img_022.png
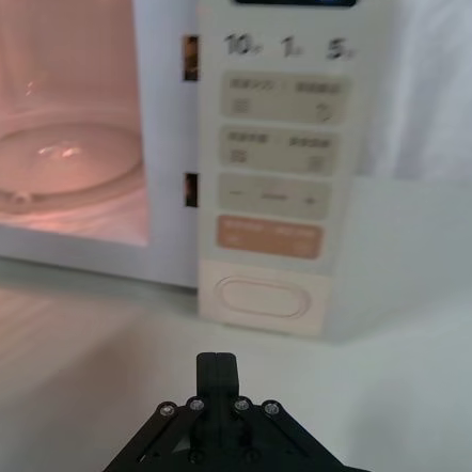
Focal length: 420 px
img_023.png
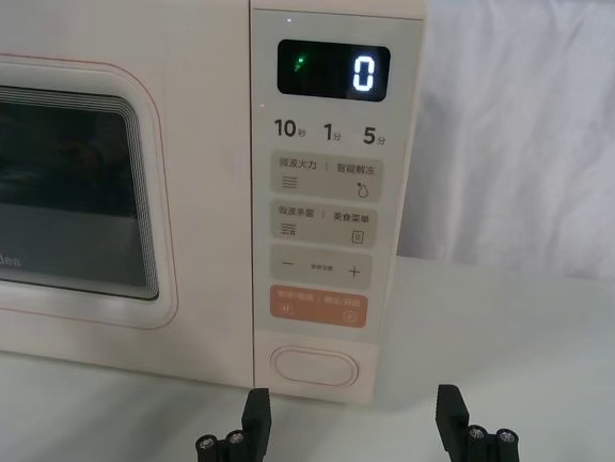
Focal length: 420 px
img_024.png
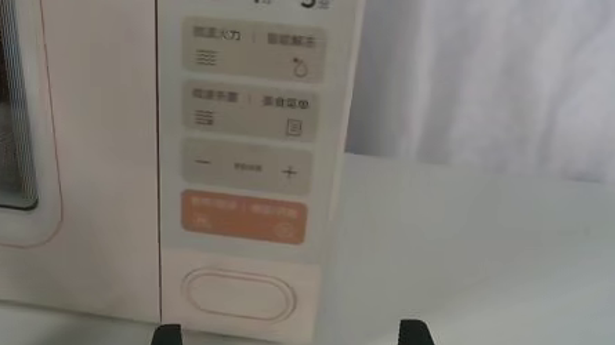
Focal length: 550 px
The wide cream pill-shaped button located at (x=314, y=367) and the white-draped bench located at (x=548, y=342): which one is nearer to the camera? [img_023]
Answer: The wide cream pill-shaped button.
